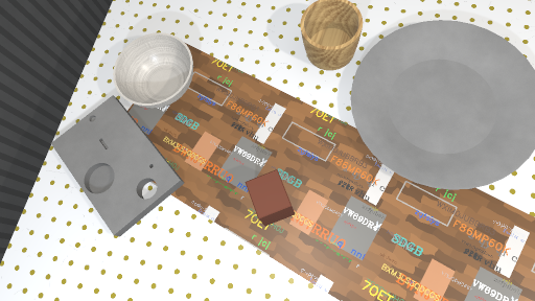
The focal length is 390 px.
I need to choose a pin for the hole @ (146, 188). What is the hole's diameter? roughly 2.9 centimetres
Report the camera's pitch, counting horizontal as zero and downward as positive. roughly 69°
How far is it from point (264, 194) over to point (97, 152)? roughly 25.8 centimetres
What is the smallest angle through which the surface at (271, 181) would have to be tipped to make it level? roughly 0°
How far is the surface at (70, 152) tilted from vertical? roughly 90°
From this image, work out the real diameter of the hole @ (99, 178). roughly 4.4 centimetres
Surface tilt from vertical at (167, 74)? roughly 90°
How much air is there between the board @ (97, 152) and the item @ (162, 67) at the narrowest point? roughly 1.9 centimetres
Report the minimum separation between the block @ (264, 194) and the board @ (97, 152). roughly 9.7 centimetres
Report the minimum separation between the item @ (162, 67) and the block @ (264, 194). roughly 16.2 centimetres
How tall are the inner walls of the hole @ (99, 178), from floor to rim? roughly 1.2 centimetres
